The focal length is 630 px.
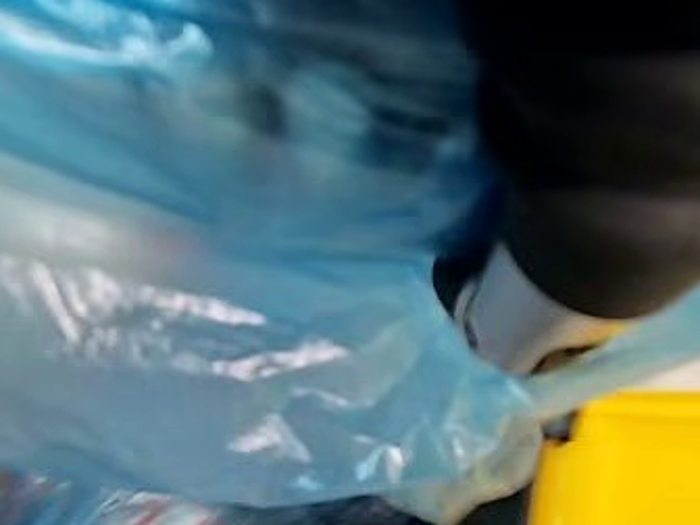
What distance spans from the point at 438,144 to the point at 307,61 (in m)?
0.03

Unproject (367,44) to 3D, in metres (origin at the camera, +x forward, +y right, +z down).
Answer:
(0.113, 0.003, -0.038)

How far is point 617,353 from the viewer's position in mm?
122

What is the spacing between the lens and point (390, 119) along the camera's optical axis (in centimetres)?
12.0

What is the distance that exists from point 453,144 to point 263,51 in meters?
0.04

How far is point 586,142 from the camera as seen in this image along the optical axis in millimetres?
63

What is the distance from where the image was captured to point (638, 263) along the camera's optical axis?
0.236 feet

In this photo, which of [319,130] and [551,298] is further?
[319,130]

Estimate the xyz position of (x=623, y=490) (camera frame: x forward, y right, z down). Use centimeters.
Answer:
(33.5, 15.5, 12.9)

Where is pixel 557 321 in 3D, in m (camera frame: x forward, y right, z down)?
(0.093, 0.032, 0.009)

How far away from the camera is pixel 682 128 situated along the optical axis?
58 millimetres

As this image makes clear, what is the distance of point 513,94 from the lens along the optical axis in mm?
67

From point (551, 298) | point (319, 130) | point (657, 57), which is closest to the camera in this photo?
point (657, 57)

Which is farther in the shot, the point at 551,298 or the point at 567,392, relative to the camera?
the point at 567,392

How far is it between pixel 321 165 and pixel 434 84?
1.11 inches

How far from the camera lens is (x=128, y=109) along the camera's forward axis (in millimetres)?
125

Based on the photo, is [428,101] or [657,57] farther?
[428,101]

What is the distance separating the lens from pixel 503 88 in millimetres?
69

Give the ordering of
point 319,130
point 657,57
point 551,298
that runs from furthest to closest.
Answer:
point 319,130 > point 551,298 > point 657,57

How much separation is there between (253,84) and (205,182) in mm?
22

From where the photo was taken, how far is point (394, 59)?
0.372ft

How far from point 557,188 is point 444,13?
0.154 ft

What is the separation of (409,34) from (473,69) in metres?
0.01
